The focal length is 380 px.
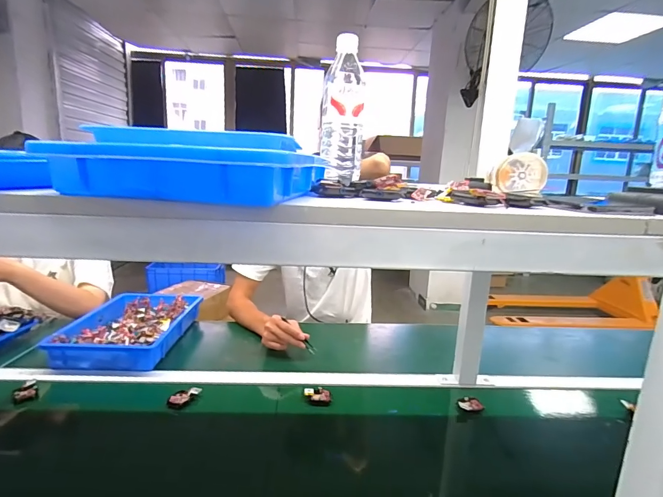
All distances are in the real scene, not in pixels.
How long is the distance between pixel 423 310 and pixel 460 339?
1.966 m

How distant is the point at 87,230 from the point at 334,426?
1.058 metres

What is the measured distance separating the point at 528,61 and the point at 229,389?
8.275 feet

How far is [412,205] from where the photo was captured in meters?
0.399

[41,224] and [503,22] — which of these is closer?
[41,224]

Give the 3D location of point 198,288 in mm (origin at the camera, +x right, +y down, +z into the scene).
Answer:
(-877, 262, 2495)

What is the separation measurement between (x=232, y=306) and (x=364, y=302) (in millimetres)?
406

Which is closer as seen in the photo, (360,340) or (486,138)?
(486,138)

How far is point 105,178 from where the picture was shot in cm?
30.6

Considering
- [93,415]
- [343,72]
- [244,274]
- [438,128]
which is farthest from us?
[438,128]

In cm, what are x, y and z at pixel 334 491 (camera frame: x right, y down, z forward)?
(0.9, 73.1, 114.5)

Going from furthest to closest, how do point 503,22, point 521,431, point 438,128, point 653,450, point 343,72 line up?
point 438,128
point 521,431
point 503,22
point 343,72
point 653,450

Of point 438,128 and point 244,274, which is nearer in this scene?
point 244,274

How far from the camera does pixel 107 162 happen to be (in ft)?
0.989

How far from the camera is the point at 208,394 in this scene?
73.2 cm

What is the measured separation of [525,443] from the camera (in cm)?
77.5

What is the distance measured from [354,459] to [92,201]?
1127 mm

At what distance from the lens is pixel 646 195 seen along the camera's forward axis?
40.9 centimetres

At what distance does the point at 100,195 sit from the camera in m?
0.313

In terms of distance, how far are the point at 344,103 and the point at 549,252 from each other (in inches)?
13.36

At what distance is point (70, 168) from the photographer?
0.303m

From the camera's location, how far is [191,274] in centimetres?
273.3

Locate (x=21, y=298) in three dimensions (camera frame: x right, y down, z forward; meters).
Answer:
(-0.892, 0.145, 1.079)
